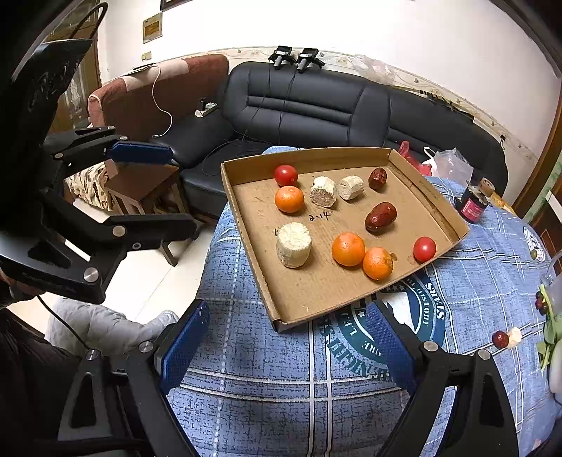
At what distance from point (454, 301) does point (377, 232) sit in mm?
138

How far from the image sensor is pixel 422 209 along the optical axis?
0.298 meters

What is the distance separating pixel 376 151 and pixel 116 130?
1.057m

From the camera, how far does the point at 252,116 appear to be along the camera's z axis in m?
1.082

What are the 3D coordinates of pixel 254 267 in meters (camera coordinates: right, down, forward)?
(-0.024, 0.019, 0.160)

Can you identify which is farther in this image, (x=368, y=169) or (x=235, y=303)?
(x=368, y=169)

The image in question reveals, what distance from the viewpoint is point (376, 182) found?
0.288 m

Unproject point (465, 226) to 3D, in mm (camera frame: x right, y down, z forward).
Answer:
(264, -22, 237)

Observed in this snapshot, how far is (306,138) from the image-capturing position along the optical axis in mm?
1058

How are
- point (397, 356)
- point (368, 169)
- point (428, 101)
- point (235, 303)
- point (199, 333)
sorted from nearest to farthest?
point (397, 356), point (199, 333), point (235, 303), point (368, 169), point (428, 101)

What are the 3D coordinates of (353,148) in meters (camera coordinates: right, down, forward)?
(0.106, -0.149, 0.311)

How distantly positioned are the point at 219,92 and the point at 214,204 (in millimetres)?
844

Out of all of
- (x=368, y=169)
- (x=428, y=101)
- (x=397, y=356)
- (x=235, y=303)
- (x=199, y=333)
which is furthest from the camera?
(x=428, y=101)

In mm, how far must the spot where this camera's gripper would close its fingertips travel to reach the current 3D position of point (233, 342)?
71

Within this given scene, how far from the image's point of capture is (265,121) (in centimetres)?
107.2

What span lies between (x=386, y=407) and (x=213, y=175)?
991mm

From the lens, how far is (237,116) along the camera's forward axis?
110.8cm

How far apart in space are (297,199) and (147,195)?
2.532ft

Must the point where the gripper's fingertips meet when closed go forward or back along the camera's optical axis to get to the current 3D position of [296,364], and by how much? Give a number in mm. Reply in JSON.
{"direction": "forward", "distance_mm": 27}

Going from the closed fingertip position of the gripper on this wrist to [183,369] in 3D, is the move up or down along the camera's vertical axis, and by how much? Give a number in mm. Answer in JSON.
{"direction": "down", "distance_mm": 17}

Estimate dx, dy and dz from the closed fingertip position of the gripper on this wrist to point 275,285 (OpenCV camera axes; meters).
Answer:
(-0.011, 0.003, 0.066)

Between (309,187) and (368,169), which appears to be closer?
(309,187)

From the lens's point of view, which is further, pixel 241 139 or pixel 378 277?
pixel 241 139

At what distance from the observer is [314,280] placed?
0.662ft

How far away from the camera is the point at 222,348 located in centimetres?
15.4

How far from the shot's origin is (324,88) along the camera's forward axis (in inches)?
35.86

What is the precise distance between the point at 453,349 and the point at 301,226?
220mm
